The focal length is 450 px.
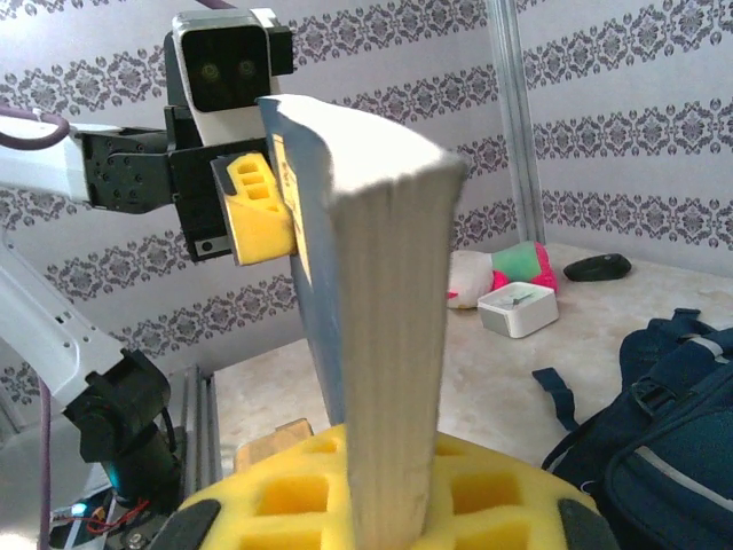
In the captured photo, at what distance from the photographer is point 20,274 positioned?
0.409 metres

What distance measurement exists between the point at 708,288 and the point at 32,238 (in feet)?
3.184

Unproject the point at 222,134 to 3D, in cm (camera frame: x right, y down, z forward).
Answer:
(-7.8, -7.9, 24.4)

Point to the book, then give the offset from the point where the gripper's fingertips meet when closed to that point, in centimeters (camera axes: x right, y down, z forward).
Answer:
(395, 344), offset (0.2, -2.8, -4.5)

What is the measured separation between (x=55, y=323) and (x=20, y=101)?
1.380 ft

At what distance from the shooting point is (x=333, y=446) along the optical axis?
81 mm

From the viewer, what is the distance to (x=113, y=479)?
1.512 ft

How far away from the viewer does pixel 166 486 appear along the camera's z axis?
0.479 metres

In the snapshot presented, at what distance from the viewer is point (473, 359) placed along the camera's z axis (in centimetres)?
58.9

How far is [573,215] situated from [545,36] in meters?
0.328

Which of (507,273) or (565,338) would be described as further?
(507,273)

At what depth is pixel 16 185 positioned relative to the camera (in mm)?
367

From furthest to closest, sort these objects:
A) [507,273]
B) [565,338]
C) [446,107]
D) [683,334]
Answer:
[446,107], [507,273], [565,338], [683,334]

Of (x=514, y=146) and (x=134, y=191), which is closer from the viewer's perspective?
(x=134, y=191)

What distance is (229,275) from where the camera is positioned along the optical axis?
78.4 centimetres

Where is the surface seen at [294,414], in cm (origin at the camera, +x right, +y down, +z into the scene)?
(-9.1, 17.0, 57.2)

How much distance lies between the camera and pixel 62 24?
63.4 centimetres

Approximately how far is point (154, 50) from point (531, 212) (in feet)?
2.473
